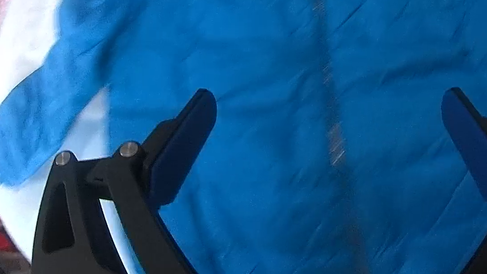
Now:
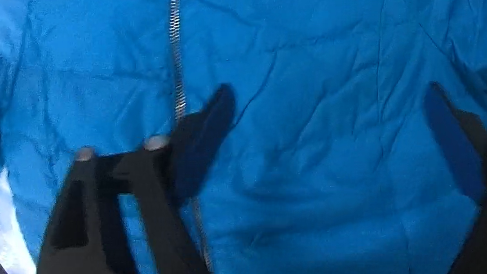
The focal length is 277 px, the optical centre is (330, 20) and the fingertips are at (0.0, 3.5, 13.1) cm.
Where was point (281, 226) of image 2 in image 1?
[398, 70]
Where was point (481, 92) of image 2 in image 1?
out of view
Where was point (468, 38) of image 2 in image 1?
out of view
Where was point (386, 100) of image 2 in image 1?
out of view
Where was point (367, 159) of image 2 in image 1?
[449, 28]
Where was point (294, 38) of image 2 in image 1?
out of view
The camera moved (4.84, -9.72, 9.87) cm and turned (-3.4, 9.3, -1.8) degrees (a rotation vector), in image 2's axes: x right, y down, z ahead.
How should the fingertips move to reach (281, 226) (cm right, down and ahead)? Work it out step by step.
Same point in image 1: (398, 70)
Lens distortion: too large to triangulate
Depth by eye ≈ 13.7 cm
Right of the camera ≈ -3.1 cm
Down from the camera ≈ 13.0 cm
Offset = (right, down, depth) - fingertips = (-3.1, 13.0, 13.7) - (0.0, 3.5, 13.1) = (-3.1, 9.5, 0.6) cm
Would closing now pinch that exact spot? no
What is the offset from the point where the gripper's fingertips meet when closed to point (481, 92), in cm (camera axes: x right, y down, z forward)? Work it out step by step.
Same point in image 1: out of view, so can't triangulate
Depth by eye ≈ 19.2 cm
Right of the camera ≈ 12.1 cm
Down from the camera ≈ 5.7 cm
Offset = (right, down, depth) - fingertips = (12.1, 5.7, 19.2) - (0.0, 3.5, 13.1) = (12.1, 2.2, 6.1) cm
Would closing now pinch that exact spot? no
